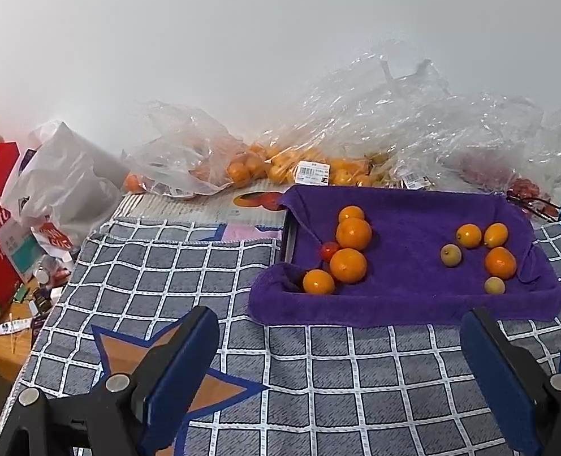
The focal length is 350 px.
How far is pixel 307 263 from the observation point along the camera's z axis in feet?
1.33

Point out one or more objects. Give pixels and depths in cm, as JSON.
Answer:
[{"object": "purple towel", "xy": [402, 256], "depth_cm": 41.4}, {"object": "checked blanket", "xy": [374, 390], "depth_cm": 28.2}, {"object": "small red tomato", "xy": [329, 249], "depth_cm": 40.2}, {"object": "orange", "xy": [500, 262], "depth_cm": 35.6}, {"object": "greenish fruit", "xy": [451, 256], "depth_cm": 38.2}]

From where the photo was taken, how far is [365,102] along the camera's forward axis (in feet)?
1.66

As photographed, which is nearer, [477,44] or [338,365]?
[338,365]

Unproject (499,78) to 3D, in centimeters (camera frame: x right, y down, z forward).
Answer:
(38.9, -27.5, 50.1)

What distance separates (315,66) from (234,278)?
1.202 feet

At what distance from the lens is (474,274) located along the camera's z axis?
378mm

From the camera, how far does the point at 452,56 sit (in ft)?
1.62

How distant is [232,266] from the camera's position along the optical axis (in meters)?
0.42

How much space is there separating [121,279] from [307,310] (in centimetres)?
23.6

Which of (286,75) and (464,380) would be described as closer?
(464,380)

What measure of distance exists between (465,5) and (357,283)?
1.595 ft

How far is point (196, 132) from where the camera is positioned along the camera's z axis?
0.42 metres

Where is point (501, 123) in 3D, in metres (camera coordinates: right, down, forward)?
(0.283, -0.137, 0.374)

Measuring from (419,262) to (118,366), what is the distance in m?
0.36

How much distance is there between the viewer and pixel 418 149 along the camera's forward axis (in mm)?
486

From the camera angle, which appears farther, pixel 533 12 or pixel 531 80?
pixel 531 80

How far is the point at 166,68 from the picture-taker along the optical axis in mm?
547
